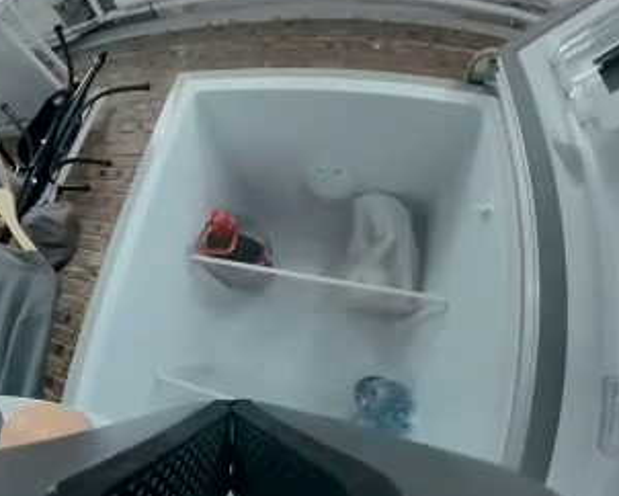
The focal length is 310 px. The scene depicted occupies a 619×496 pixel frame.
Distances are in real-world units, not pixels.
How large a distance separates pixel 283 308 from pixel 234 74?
50.3 cm

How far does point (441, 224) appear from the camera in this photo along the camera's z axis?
0.51 meters

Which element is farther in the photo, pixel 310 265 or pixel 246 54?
pixel 246 54

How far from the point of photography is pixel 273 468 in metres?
0.08

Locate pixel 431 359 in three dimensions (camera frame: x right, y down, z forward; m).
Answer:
(0.188, 0.165, 0.455)

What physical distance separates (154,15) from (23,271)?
1.67 m

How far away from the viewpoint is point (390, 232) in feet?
1.84

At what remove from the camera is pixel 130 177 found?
1.03 metres

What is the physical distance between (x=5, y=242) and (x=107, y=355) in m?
0.48

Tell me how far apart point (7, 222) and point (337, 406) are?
0.81 m

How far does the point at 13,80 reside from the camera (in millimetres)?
807

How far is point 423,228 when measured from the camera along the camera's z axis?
0.59 m

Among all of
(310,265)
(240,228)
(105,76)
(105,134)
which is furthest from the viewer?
(105,76)

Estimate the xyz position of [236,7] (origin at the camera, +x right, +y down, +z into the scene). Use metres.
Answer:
(-0.304, -1.213, 1.300)

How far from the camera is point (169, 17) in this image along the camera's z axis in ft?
4.47

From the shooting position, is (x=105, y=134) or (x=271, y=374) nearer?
(x=271, y=374)

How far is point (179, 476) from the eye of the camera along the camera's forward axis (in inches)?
2.69

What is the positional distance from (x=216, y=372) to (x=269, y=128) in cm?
54.2

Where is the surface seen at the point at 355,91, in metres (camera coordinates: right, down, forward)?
(0.066, -0.204, 0.391)

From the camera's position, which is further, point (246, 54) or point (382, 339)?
point (246, 54)

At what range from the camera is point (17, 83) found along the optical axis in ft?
2.71

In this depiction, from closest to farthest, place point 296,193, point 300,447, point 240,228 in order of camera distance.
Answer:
point 300,447 → point 240,228 → point 296,193

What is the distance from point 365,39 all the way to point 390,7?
23.5 centimetres
